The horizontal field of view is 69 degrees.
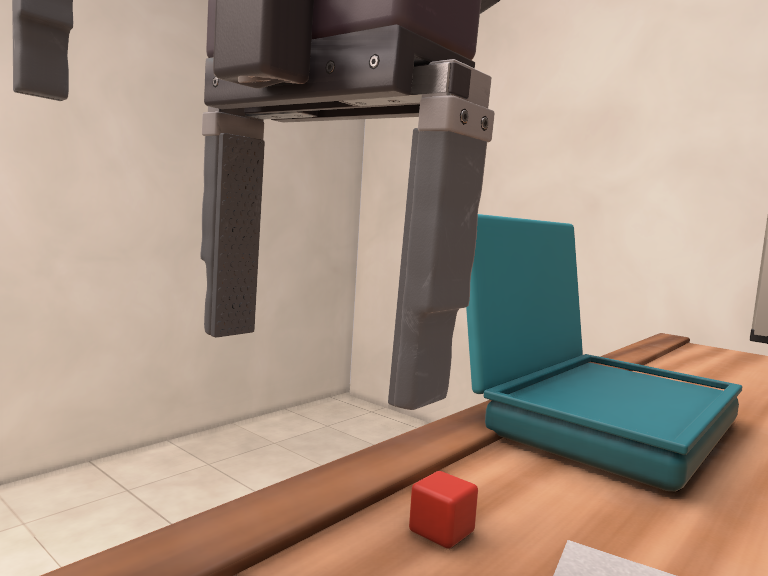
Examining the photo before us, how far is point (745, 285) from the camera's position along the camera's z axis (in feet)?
5.88

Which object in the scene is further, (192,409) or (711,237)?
(192,409)

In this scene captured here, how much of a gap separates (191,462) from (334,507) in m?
1.95

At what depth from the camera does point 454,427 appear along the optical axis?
452 millimetres

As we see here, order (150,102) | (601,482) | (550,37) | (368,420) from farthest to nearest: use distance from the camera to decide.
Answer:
(368,420), (550,37), (150,102), (601,482)

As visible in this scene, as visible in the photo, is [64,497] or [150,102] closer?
[64,497]

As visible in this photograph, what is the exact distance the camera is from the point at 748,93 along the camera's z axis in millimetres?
1763

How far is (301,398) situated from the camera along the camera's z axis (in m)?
2.78

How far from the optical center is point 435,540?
0.972ft

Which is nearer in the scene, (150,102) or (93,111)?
(93,111)

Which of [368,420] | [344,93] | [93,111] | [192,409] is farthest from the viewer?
[368,420]

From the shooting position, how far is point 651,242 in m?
1.97

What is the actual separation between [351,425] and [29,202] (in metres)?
1.53

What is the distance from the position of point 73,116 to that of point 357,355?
1671 millimetres

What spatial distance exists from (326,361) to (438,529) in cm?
261.9

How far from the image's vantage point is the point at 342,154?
2.79m

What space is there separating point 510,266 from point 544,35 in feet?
6.59

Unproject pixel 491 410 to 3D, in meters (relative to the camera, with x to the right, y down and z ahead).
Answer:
(0.087, 0.099, 0.450)

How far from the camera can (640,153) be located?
197.8 cm

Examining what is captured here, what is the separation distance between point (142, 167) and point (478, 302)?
74.81 inches

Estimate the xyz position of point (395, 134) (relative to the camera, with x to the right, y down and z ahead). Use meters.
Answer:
(0.055, -0.739, 2.690)

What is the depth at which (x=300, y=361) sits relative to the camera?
2.74 m

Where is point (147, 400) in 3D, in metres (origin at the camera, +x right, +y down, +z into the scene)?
(-0.914, 0.435, 2.161)
